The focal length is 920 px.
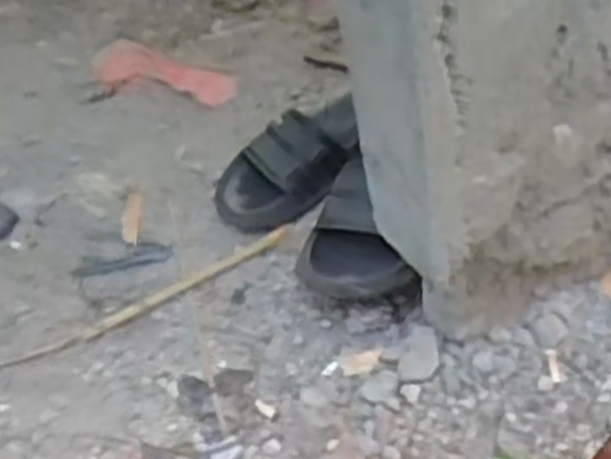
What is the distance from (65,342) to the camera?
92.7 cm

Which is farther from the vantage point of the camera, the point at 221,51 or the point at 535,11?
the point at 221,51

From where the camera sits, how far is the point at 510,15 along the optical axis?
591 mm

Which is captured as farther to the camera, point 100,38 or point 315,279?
point 100,38

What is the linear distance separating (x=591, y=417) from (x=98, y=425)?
443 millimetres

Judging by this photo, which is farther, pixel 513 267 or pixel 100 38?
pixel 100 38

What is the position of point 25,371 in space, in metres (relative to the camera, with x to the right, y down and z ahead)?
(-0.277, 0.140, 0.918)

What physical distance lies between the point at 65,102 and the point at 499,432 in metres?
0.735

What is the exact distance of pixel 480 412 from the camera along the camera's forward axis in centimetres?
79.4

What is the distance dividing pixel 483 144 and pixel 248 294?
1.234 ft

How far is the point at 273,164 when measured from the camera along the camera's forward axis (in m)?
1.010

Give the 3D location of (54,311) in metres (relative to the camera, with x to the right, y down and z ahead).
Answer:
(-0.262, 0.086, 0.969)

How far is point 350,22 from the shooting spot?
2.155 feet

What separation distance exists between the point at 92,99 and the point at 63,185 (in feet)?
0.574

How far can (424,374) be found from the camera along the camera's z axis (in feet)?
2.672

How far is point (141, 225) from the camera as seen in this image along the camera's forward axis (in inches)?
40.55

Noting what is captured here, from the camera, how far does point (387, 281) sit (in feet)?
2.792

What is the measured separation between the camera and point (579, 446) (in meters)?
0.750

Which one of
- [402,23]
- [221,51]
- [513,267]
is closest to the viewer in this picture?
[402,23]

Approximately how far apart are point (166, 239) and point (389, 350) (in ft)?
1.008

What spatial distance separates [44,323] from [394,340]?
0.365 m

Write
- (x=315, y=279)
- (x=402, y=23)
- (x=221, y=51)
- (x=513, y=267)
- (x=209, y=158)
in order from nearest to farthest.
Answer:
(x=402, y=23)
(x=513, y=267)
(x=315, y=279)
(x=209, y=158)
(x=221, y=51)

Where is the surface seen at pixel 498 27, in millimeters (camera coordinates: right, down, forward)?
(125, -130, 594)
